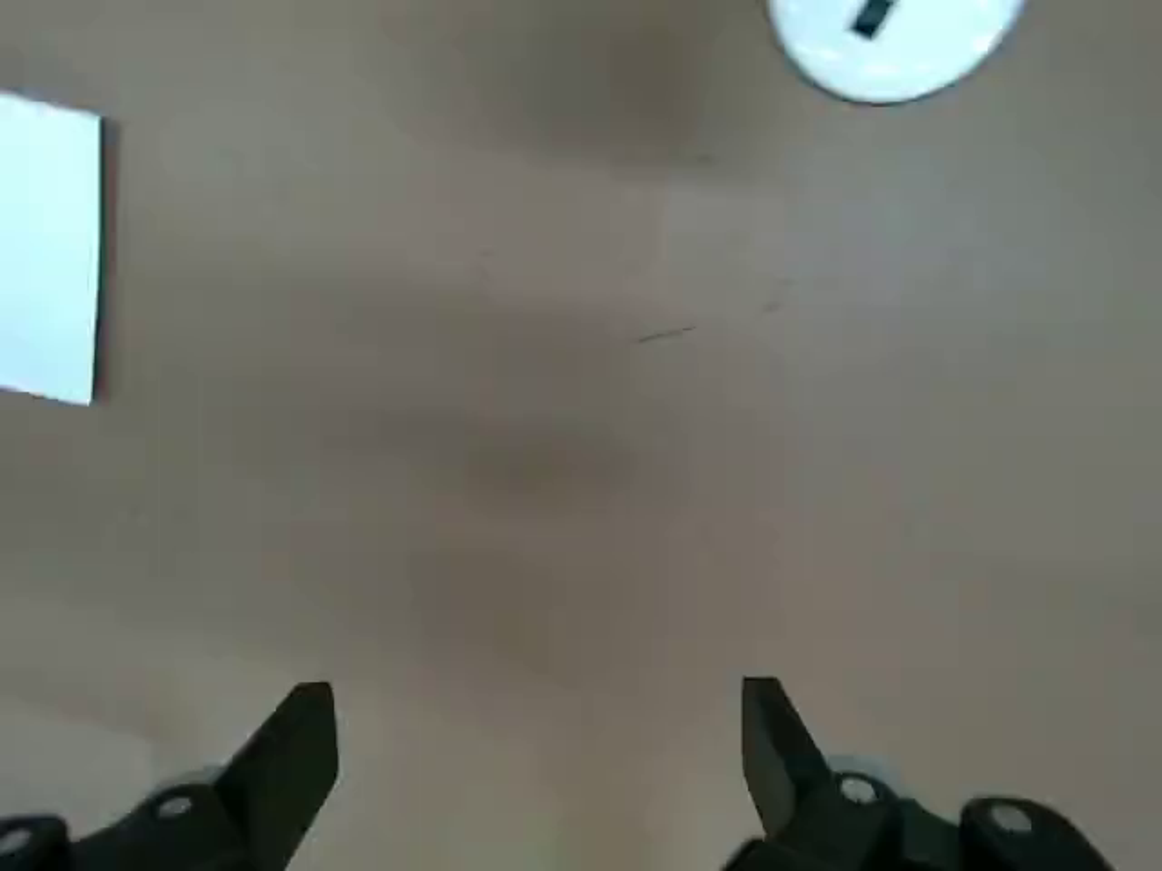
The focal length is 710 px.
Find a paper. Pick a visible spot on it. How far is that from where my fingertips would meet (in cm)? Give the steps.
Where the fingertips would meet: pixel (544, 684), depth: about 15.6 cm
Paper: pixel (49, 245), depth: about 52.3 cm
Forward = object depth - fingertip depth = 52.3 - 15.6 = 36.7 cm
Right of the fingertips: about -39.1 cm
Down from the fingertips: about -19.9 cm
Straight-line distance = sqrt(forward^2 + right^2 + down^2) = sqrt(36.7^2 + (-39.1)^2 + (-19.9)^2) = 57.2 cm
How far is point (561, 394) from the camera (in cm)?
48.9
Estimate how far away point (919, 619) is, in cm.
48.3
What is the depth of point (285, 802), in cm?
11.6
